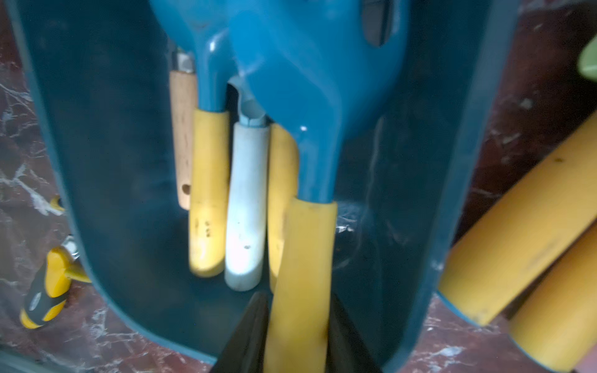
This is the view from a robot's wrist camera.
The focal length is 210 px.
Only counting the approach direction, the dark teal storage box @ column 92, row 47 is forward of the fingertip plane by 0.05 metres.
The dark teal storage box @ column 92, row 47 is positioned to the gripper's left.
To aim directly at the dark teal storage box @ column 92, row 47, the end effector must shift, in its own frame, up.
